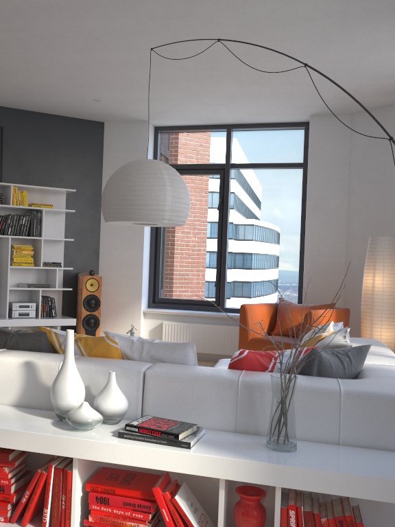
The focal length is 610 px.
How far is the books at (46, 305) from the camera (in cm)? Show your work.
Opposite edges: (46, 296), (46, 317)
Actual span ≈ 26.3 cm
Span in pixels = 317 - 296 = 21 px
Distance from the camera = focal length × actual span / span in pixels = 610 × 26.3 / 21 = 764.0 cm
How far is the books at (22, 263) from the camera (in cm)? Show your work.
Opposite edges: (10, 263), (34, 263)
Actual span ≈ 27.9 cm
Span in pixels = 34 - 10 = 24 px
Distance from the camera = focal length × actual span / span in pixels = 610 × 27.9 / 24 = 709.1 cm
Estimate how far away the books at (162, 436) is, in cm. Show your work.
Opposite edges: (126, 425), (202, 436)
Actual span ≈ 31.7 cm
Span in pixels = √((202 - 126)² + (436 - 425)²) = 77 px
Distance from the camera = focal length × actual span / span in pixels = 610 × 31.7 / 77 = 251.1 cm
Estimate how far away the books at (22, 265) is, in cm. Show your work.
Opposite edges: (11, 264), (34, 265)
Actual span ≈ 27.4 cm
Span in pixels = √((34 - 11)² + (265 - 264)²) = 23 px
Distance from the camera = focal length × actual span / span in pixels = 610 × 27.4 / 23 = 726.7 cm
